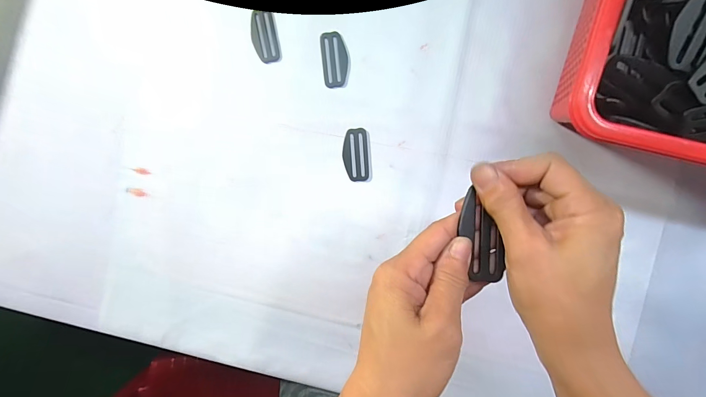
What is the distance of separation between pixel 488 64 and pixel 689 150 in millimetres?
194

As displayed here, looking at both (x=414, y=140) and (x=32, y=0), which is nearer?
(x=414, y=140)

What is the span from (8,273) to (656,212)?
828mm

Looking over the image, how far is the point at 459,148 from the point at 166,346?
0.449 meters

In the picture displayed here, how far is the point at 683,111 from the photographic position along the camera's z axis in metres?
0.234

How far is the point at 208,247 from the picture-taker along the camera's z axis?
425mm

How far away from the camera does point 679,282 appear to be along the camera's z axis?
0.355 m

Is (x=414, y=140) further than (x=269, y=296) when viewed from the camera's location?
No

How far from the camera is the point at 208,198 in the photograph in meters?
0.414

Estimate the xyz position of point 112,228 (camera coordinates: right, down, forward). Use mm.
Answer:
(-321, 39, 448)

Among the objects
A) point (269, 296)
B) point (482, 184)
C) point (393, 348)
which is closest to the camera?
point (393, 348)

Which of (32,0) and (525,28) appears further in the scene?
(32,0)

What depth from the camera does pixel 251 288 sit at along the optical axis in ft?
1.381

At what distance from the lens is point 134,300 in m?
0.444

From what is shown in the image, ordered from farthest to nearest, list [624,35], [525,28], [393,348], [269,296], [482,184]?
[269,296], [525,28], [624,35], [482,184], [393,348]

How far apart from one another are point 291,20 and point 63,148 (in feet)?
1.124

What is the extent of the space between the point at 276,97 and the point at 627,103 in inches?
13.09

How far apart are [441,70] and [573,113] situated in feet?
0.521

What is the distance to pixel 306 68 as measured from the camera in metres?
0.388

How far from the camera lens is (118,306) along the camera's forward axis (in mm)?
447

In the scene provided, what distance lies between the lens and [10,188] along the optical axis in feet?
1.533

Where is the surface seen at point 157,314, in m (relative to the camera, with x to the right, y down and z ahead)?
(-0.257, 0.153, 0.442)

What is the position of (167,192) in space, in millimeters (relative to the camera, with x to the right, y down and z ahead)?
(-233, -7, 422)
